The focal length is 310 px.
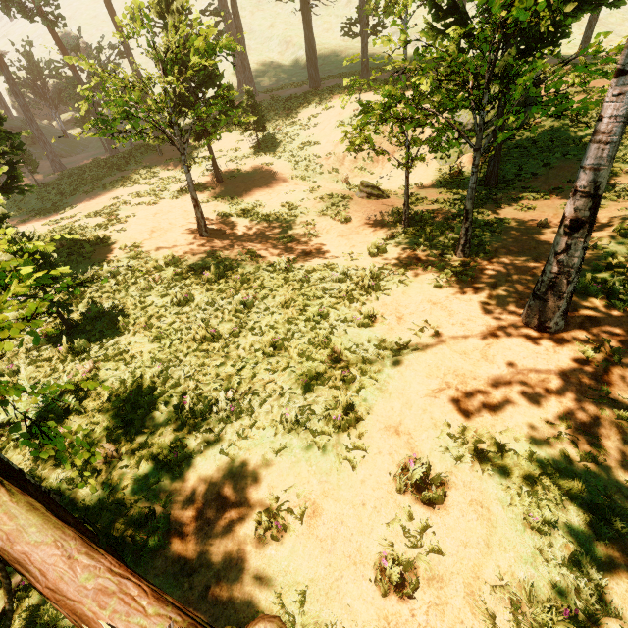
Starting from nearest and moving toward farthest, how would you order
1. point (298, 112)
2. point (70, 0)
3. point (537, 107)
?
point (537, 107) < point (298, 112) < point (70, 0)

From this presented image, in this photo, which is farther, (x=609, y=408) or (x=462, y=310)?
(x=462, y=310)

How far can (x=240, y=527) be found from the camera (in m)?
4.54

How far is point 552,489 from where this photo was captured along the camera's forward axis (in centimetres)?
466

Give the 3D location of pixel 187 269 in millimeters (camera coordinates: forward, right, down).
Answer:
(11258, -4521, -1601)

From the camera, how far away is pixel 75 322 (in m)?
9.16

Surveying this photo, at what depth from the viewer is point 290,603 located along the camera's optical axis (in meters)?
3.87

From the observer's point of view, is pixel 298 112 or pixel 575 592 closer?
pixel 575 592

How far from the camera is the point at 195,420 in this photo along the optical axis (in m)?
5.88

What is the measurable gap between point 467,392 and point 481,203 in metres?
11.3

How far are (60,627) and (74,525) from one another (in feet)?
5.22

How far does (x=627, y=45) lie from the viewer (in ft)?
15.1

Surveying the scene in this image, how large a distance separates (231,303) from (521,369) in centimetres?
750

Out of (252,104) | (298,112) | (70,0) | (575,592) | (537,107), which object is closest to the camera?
(575,592)

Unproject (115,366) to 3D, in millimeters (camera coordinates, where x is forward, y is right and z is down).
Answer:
(7395, -4679, 1236)

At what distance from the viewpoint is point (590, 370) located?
624 centimetres

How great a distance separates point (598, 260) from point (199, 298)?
11656 mm

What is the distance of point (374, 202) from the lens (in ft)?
50.0

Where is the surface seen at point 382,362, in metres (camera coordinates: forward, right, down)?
(6.80, 1.48, 1.05)

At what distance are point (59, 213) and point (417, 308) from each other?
905 inches

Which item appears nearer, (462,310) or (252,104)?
(462,310)

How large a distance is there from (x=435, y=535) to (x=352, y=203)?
13867mm

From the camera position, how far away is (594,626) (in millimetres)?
3580
